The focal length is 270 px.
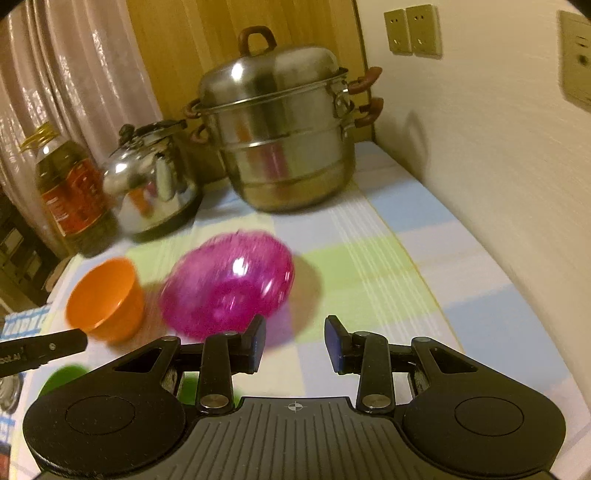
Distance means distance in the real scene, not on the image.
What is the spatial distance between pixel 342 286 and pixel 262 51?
40.1cm

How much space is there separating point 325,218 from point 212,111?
10.40 inches

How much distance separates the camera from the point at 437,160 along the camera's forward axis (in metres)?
0.418

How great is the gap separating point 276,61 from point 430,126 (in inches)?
10.95

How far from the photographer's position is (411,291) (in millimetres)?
321

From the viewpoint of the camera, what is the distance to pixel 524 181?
23.0 cm

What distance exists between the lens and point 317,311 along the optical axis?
13.11 inches

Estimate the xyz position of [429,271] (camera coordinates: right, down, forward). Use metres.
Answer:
(0.179, 0.021, 0.335)

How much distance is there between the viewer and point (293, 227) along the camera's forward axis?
46.6cm

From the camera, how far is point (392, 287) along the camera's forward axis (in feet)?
1.091

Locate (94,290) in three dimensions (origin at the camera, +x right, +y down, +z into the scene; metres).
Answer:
(-0.343, 0.059, 0.382)

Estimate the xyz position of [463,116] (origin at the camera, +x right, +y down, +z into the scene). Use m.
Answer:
(0.242, -0.201, 0.304)

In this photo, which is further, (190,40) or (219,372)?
(190,40)

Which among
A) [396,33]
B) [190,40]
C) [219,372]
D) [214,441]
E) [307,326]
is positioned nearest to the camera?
[214,441]

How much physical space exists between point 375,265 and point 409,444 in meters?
0.334

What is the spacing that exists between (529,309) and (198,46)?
30.06 inches

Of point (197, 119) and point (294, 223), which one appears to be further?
point (197, 119)

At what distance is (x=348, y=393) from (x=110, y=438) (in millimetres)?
250

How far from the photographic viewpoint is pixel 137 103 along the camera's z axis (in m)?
1.176

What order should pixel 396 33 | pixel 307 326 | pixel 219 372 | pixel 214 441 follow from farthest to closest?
pixel 396 33
pixel 307 326
pixel 219 372
pixel 214 441

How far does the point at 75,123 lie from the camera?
109.9 centimetres

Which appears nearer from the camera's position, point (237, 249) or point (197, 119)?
point (237, 249)

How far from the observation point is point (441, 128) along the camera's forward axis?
37.1cm
